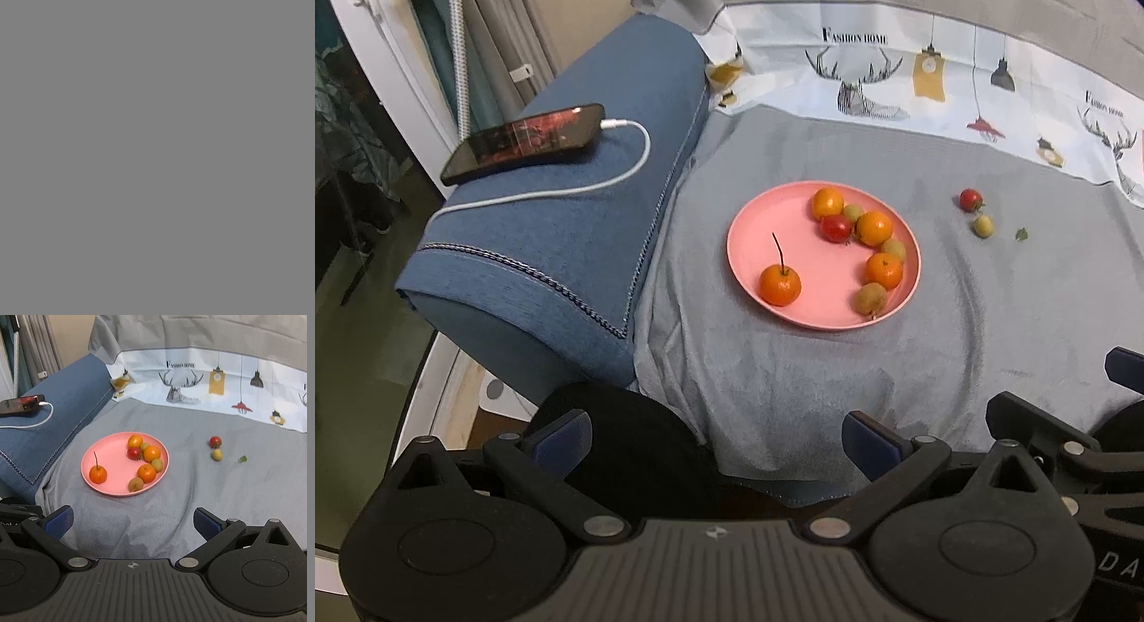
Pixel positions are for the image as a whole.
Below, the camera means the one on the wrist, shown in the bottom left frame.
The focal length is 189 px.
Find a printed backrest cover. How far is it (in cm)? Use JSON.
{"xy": [211, 378], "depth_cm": 62.6}
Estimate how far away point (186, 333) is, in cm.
56.0
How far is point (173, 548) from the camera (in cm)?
28.8
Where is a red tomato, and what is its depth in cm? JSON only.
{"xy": [215, 441], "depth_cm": 43.6}
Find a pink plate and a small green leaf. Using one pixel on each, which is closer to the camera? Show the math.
Pink plate: at (110, 456), depth ≈ 45.9 cm
Small green leaf: at (242, 459), depth ≈ 40.6 cm
Compare the depths: 40.6 < 45.9
Closer: small green leaf
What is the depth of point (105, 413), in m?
0.608
